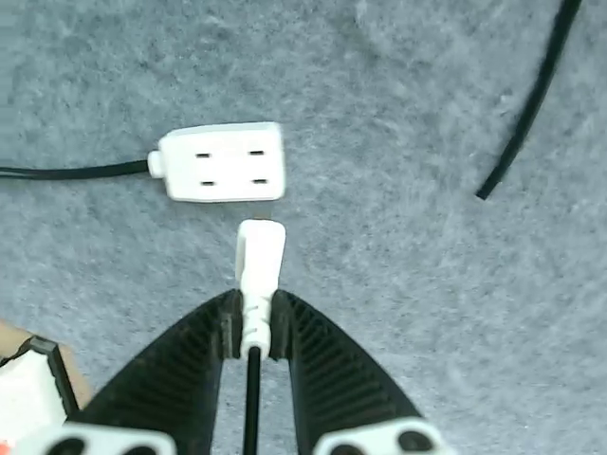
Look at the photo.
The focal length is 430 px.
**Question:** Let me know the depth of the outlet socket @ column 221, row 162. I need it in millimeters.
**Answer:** 191 millimeters

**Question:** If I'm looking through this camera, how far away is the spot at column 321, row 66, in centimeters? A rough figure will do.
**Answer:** 19 centimeters

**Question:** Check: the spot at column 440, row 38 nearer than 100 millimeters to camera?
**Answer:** No

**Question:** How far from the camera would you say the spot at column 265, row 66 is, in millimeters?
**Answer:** 195 millimeters

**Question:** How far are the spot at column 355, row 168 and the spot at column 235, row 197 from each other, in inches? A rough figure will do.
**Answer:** 2 inches

